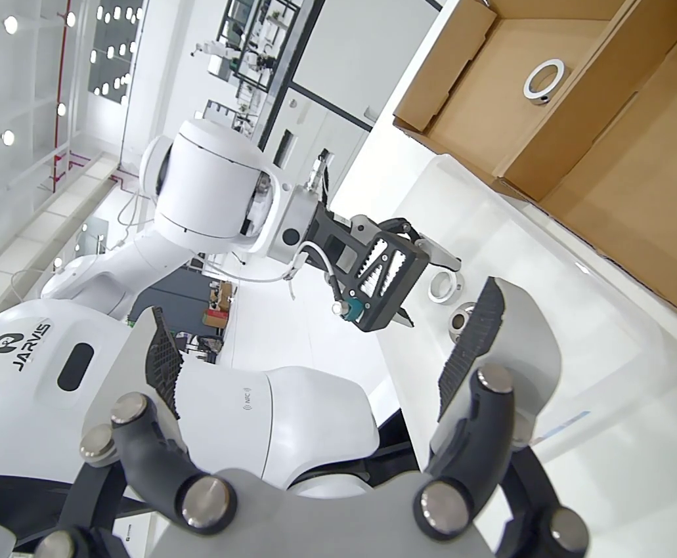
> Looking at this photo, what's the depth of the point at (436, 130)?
55.4 cm
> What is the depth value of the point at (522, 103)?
40.7 cm
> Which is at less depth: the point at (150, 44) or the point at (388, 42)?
the point at (388, 42)
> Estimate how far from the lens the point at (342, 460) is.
48.5 cm
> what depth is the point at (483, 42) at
51.0 cm
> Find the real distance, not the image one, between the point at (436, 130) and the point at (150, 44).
666.2 cm
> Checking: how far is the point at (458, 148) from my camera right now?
49.2 cm
